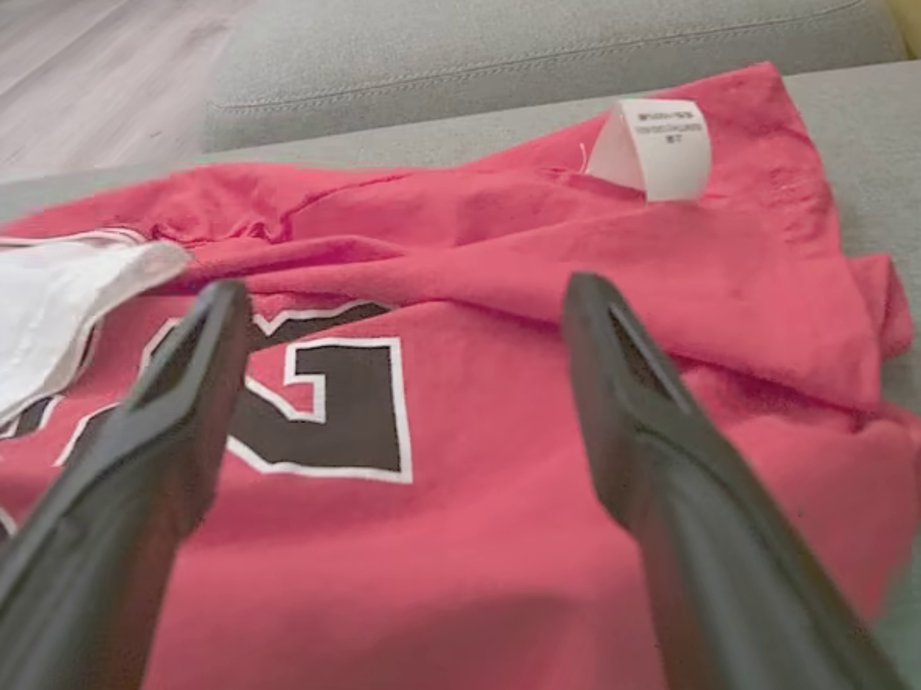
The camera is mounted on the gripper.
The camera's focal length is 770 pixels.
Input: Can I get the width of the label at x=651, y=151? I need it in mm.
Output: about 35 millimetres
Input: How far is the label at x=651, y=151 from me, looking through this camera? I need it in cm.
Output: about 22.4 centimetres
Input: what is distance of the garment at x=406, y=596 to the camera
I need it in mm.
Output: about 122 millimetres
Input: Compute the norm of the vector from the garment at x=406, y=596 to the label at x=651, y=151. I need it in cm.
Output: about 15.0 centimetres
